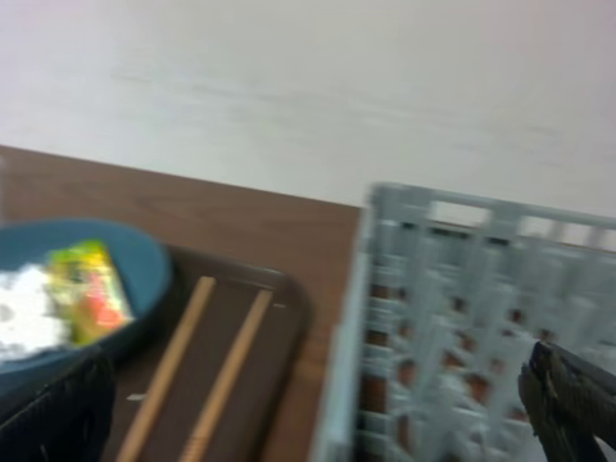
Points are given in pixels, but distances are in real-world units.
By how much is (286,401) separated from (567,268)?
314 mm

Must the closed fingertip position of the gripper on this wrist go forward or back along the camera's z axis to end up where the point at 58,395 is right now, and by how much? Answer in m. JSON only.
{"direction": "back", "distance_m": 0.020}

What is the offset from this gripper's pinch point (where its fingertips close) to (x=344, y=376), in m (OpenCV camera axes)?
(0.017, 0.036, 0.107)

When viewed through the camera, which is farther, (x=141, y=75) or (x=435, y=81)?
(x=141, y=75)

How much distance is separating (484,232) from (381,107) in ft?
0.74

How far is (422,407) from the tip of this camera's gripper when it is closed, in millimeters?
227

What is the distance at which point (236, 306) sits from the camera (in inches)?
15.43

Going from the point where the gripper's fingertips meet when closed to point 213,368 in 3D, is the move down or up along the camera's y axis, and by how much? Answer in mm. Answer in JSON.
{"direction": "down", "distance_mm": 72}

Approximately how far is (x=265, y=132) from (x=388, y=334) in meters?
0.36

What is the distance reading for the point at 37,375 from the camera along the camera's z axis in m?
0.25

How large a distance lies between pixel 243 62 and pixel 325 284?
334 millimetres

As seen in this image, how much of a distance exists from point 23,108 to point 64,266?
0.44m

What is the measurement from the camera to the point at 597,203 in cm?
55.9

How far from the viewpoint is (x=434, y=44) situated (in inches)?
20.41

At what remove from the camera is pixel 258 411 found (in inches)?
11.51

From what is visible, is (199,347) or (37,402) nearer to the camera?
(37,402)

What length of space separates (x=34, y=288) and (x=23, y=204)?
0.24 meters

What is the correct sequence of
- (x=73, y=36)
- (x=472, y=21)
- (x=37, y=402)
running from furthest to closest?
(x=73, y=36), (x=472, y=21), (x=37, y=402)

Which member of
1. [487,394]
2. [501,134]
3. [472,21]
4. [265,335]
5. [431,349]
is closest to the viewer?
[431,349]

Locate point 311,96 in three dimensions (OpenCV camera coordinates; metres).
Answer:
(0.004, -0.185, 0.574)

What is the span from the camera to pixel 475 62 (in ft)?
1.70

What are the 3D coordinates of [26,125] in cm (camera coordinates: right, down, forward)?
(-46.2, -17.4, 68.0)

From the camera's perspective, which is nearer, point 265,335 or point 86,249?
point 265,335

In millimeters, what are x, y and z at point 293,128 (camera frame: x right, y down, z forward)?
(-21, -147, 598)

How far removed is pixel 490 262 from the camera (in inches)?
17.45

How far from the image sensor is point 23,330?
12.16 inches

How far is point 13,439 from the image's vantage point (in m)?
0.06
